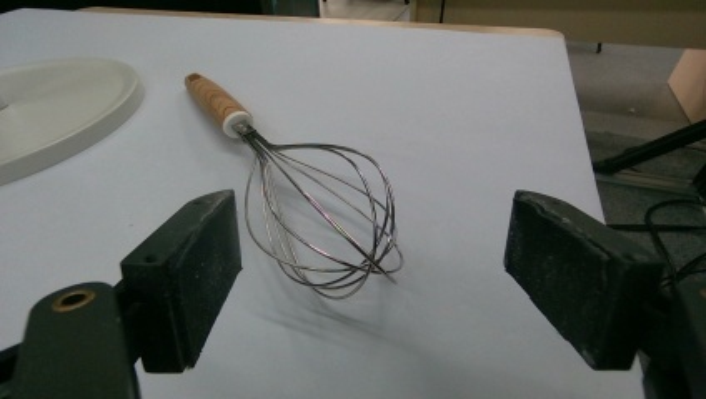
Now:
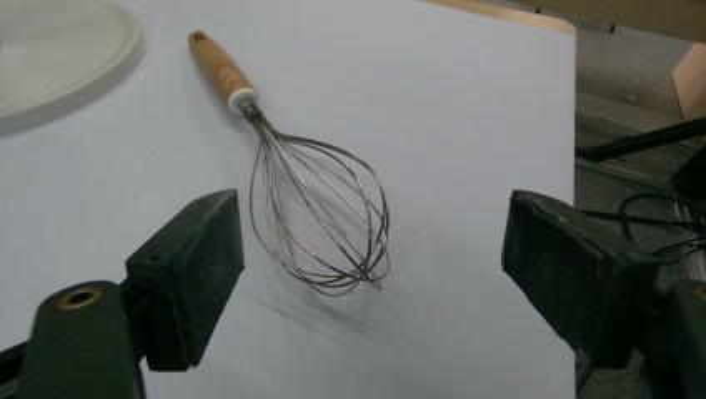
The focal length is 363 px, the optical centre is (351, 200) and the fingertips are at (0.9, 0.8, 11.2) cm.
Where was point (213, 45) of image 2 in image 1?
[207, 81]
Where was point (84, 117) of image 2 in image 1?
[82, 160]
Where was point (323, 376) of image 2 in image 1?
[339, 389]
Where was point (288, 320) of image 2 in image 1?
[296, 332]
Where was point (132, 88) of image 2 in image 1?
[130, 130]
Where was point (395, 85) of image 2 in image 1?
[390, 97]
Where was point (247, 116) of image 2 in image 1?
[242, 136]
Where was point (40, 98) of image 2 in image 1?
[40, 145]
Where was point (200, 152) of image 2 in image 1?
[197, 176]
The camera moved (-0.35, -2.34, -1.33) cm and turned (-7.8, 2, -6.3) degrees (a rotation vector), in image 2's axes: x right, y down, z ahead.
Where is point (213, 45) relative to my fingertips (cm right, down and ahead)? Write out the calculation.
In image 1: (207, 81)
Lens distortion: small
Without the rotation = (207, 81) rotated by (7.8, -2, 6.3) degrees = (201, 4)
Disparity in y = 4 − 45 = -41 px
Pixels from centre = 4 − 200 = -196 px
Depth = (focal length × move down − pixels from centre × move ahead) ÷ disparity = (363 × (-2.34) − (-196) × (-1.33)) ÷ (-41) = (-849.42 − 260.68) ÷ (-41) = -1110.1 ÷ (-41) = 27.1 cm
Right of the camera ≈ -10.4 cm
Down from the camera ≈ -11.7 cm
Offset = (right, down, depth) − fingertips = (-10.4, -11.7, 27.1) − (0.9, 0.8, 11.2) = (-11.3, -12.5, 15.9) cm
Between the fingers? no
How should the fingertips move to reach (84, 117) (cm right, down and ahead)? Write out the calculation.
In image 1: (82, 160)
Lens distortion: small
Without the rotation = (82, 160) rotated by (7.8, -2, 6.3) degrees = (62, 75)
Disparity in y = 75 − 117 = -42 px
Pixels from centre = 75 − 200 = -125 px
Depth = (focal length × move down − pixels from centre × move ahead) ÷ disparity = (363 × (-2.34) − (-125) × (-1.33)) ÷ (-42) = (-849.42 − 166.25) ÷ (-42) = -1015.67 ÷ (-42) = 24.2 cm
Right of the camera ≈ -18.0 cm
Down from the camera ≈ -5.7 cm
Offset = (right, down, depth) − fingertips = (-18.0, -5.7, 24.2) − (0.9, 0.8, 11.2) = (-18.9, -6.5, 13.0) cm
Between the fingers? no
